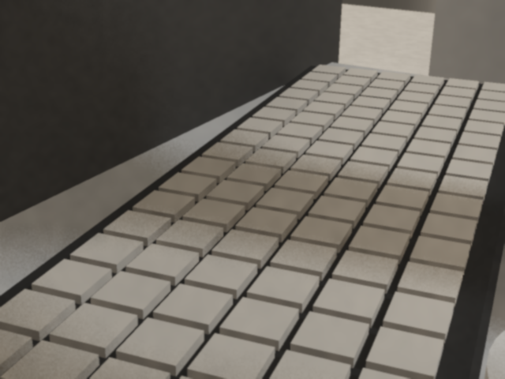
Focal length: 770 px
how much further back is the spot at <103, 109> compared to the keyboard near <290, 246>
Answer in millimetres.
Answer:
about 92 millimeters
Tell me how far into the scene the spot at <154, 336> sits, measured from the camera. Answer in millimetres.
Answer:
about 192 millimeters
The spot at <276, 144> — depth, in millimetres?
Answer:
about 325 millimeters
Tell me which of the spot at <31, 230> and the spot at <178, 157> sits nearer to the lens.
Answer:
the spot at <31, 230>
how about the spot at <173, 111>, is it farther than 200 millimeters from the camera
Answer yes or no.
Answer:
yes
